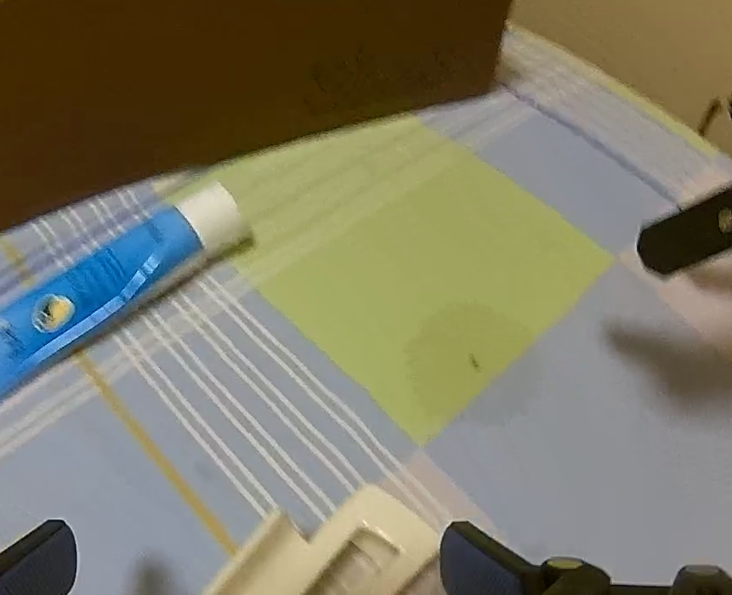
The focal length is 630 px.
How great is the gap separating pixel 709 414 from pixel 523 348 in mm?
93

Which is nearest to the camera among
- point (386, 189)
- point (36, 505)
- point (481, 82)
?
point (36, 505)

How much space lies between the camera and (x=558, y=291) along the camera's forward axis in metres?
0.283

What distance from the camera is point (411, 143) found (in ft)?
1.117

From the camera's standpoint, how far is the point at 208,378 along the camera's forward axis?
0.779 feet

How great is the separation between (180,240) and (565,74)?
30.1 cm

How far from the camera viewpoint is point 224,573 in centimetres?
17.9

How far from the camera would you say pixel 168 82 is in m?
0.264

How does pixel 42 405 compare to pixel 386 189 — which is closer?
pixel 42 405

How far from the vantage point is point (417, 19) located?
305 millimetres

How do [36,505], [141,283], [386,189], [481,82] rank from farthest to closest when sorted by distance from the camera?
[481,82] > [386,189] > [141,283] > [36,505]

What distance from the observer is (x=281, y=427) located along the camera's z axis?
228mm

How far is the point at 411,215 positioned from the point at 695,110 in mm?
725

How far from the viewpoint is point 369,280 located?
276 mm

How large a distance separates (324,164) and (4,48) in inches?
6.56

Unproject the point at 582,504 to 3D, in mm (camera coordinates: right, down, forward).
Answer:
(83, 74, 218)

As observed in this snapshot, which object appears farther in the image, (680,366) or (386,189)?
(386,189)

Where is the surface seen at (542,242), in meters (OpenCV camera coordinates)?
(0.087, -0.028, 0.301)

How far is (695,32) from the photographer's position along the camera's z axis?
0.740 meters

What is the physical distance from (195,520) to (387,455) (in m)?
0.072

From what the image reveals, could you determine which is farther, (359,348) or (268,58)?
(268,58)

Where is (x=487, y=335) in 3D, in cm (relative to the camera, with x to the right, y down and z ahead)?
(5.1, 1.5, 26.3)
